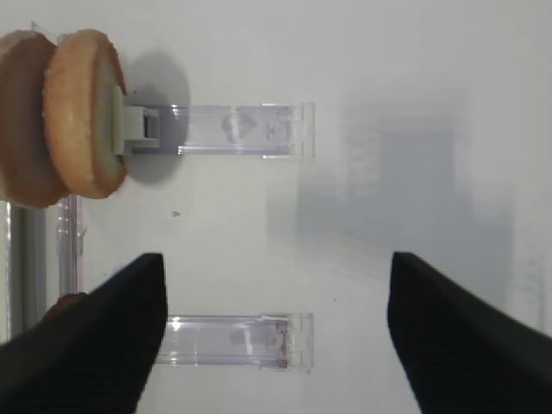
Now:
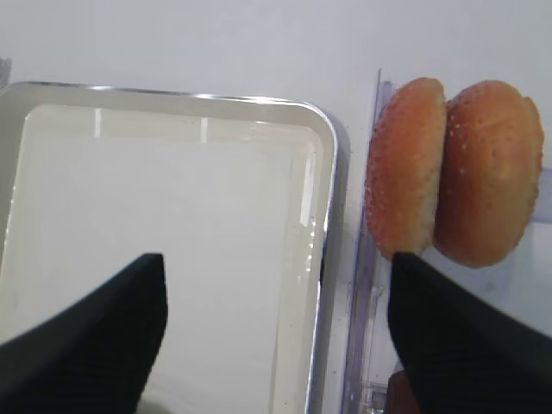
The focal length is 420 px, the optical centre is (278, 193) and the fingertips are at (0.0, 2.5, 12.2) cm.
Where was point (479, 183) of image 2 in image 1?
[48, 123]
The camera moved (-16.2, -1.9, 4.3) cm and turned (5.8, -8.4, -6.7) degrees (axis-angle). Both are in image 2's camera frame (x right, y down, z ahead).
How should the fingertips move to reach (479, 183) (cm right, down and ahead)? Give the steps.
In image 1: (48, 123)
Lens distortion: small
Corrected for the turn = (48, 123) rotated by (-5.8, 8.4, 6.7) degrees = (131, 148)
Disparity in x = 131 - 479 = -348 px
Pixels from centre = 131 - 278 = -147 px
Depth = (focal length * move right - pixels from centre * move ahead) / disparity = (420 * (-16.2) - (-147) * 4.3) / (-348) = (-6804 - (-632.1)) / (-348) = -6171.9 / (-348) = 17.7 cm
Right of the camera = (x - centre x) * depth / focal length = (479 - 278) * 17.7 / 420 = 8.5 cm
Down from the camera = (y - centre y) * depth / focal length = (183 - 193) * 17.7 / 420 = -0.4 cm
Offset = (right, down, depth) - fingertips = (8.5, -0.4, 17.7) - (0.0, 2.5, 12.2) = (8.5, -2.9, 5.5) cm
Would closing now pinch that exact spot? no
